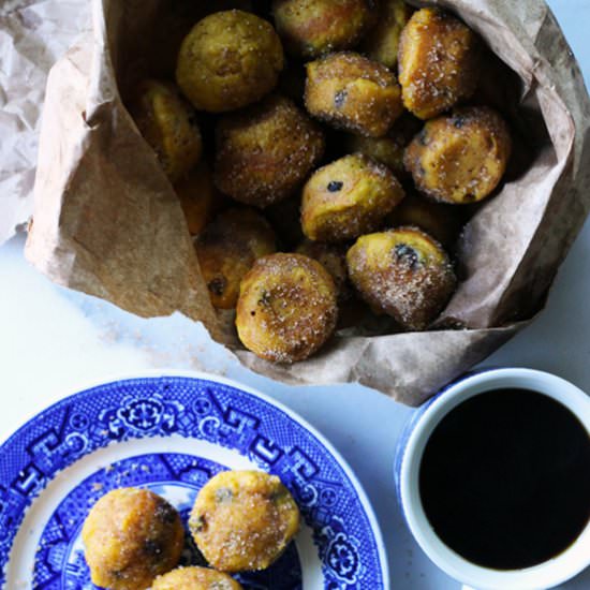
Could you tell me the width of the muffin on plate near x=244, y=520?
(a) 12 millimeters (b) 44 millimeters (c) 23 millimeters
b
Give me the width of the sugar-coated donut muffin near x=266, y=151, please.
(a) 45 millimeters (b) 75 millimeters
a
distance from camera to the muffin on plate near x=244, y=520?
(a) 1250 millimeters (b) 577 millimeters (c) 267 millimeters (d) 123 millimeters
b
What distance is there between the muffin on plate near x=244, y=520 and the sugar-coated donut muffin near x=266, y=151?
(a) 298 millimeters (b) 82 millimeters (c) 568 millimeters (d) 156 millimeters
d
From this vantage point, how far off is the sugar-coated donut muffin near x=266, y=151?
(a) 1131 millimeters (b) 545 millimeters
b
